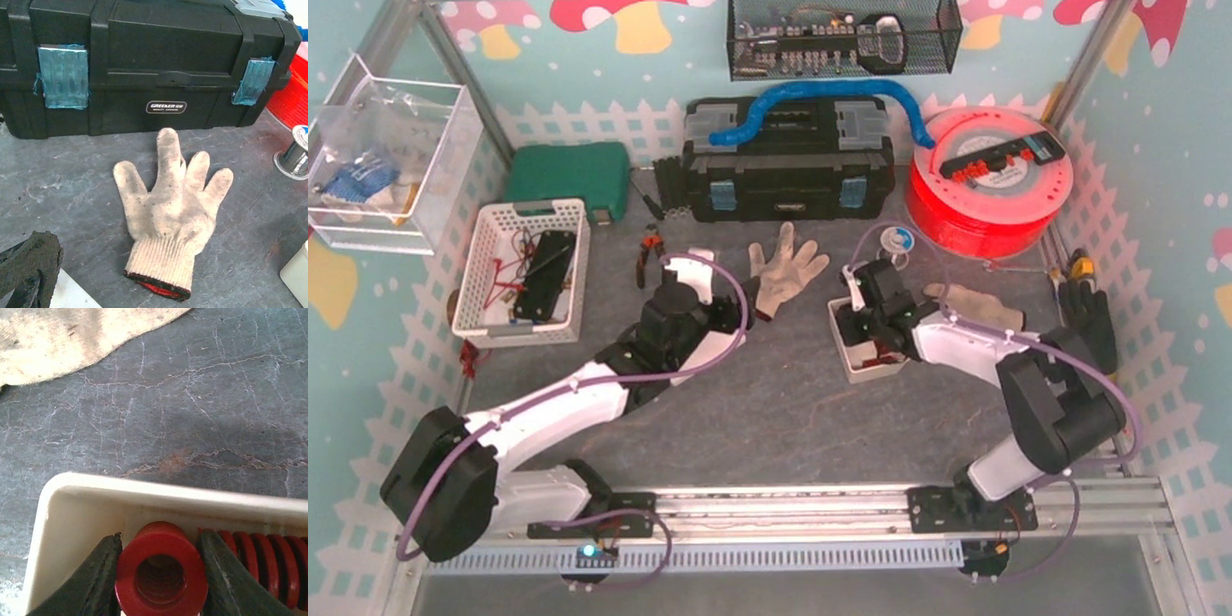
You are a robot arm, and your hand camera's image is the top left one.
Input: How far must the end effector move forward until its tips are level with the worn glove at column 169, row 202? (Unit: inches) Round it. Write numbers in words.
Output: seven inches
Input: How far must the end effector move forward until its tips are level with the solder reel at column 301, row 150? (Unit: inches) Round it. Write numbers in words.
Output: twelve inches
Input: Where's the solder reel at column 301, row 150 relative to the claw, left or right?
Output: right
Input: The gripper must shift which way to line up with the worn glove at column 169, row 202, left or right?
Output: left
